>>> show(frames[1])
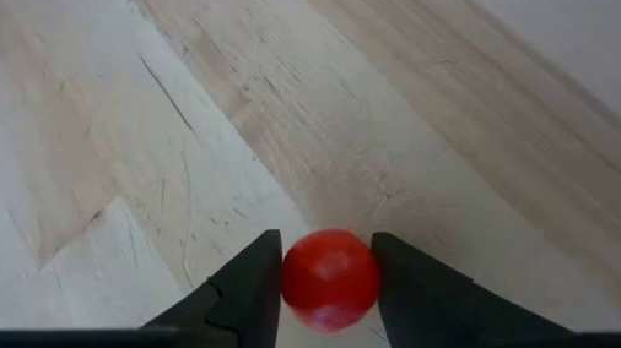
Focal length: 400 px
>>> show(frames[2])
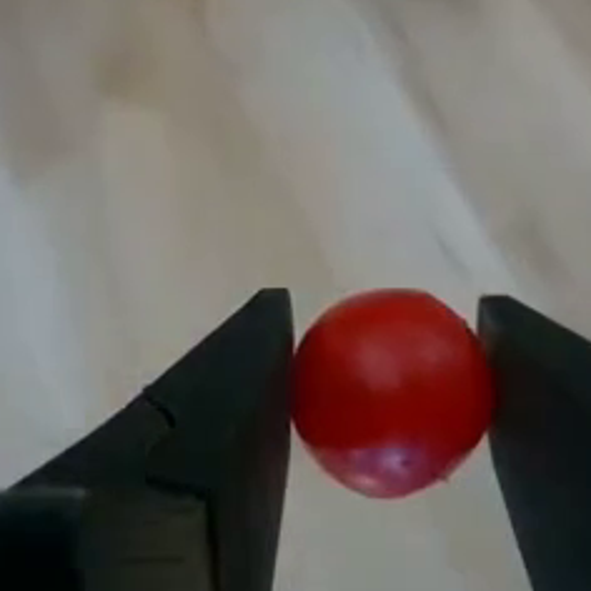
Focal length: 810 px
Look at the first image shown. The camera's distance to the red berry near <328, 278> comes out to 9 cm.
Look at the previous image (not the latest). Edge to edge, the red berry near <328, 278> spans 2 cm.
